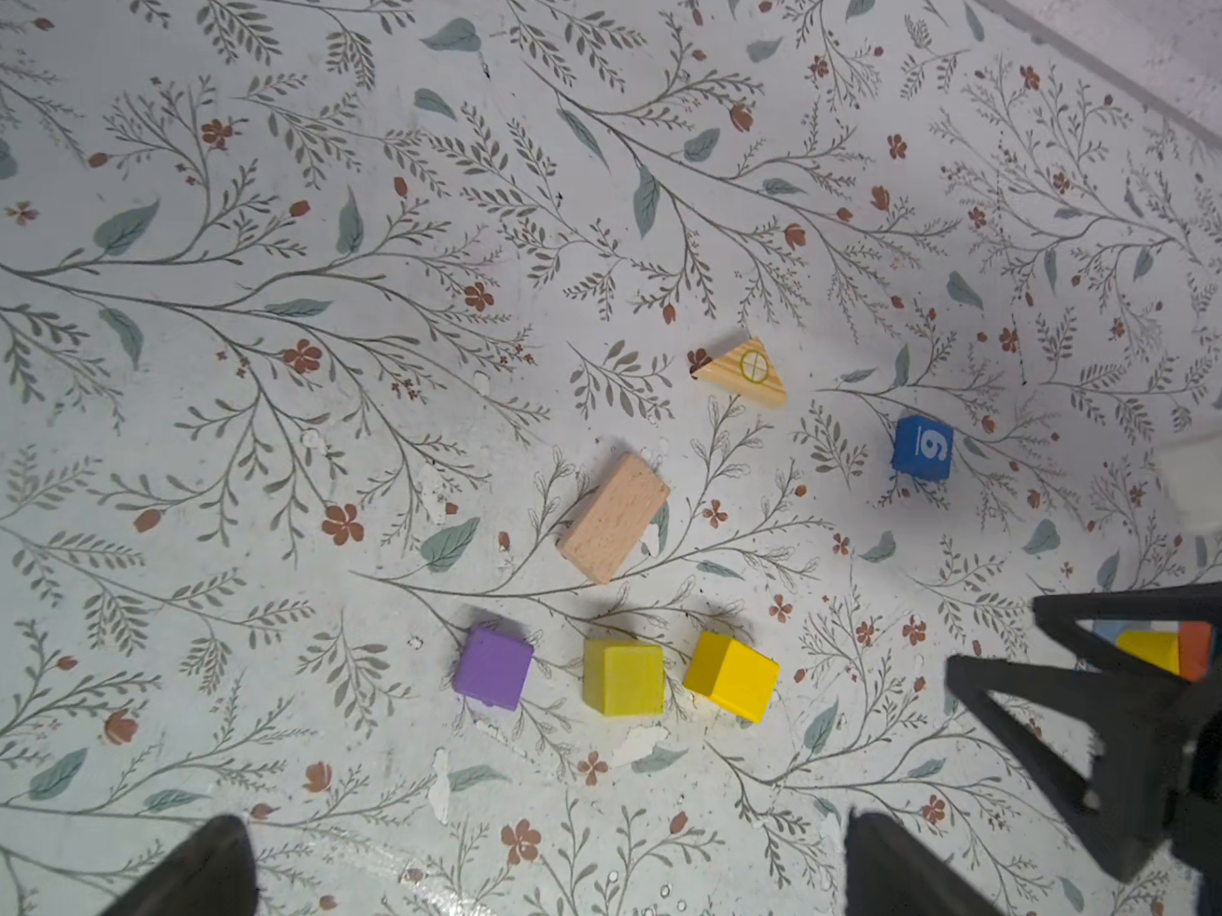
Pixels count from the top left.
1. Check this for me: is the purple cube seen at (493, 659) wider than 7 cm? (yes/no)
No.
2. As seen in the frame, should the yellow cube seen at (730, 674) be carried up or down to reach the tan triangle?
Up.
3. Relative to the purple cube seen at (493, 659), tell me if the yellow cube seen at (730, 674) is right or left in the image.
Right.
